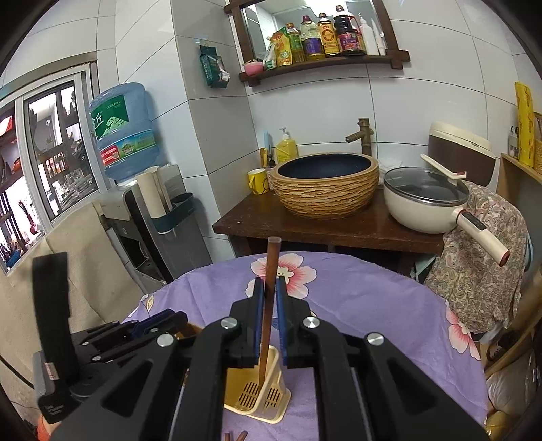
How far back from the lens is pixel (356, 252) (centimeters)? About 59.9 cm
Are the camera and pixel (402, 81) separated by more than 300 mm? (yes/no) Yes
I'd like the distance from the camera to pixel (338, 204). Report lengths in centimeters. About 57.4 cm
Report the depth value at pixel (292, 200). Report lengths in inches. About 24.7 in
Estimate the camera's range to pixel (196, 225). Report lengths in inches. About 36.6 in
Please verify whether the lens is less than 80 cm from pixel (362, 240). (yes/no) Yes
